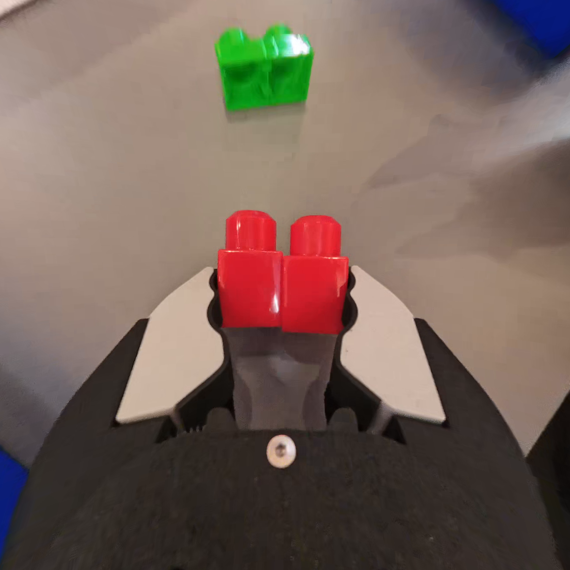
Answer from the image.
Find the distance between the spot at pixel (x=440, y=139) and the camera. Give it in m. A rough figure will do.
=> About 0.20 m.
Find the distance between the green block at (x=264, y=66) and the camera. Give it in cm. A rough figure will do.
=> About 16 cm.
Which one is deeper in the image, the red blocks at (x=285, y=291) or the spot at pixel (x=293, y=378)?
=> The spot at pixel (x=293, y=378).
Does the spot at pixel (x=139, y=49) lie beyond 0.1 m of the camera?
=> Yes.
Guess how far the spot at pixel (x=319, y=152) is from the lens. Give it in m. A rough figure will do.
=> About 0.19 m.
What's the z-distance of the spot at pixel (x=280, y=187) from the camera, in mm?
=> About 178 mm.
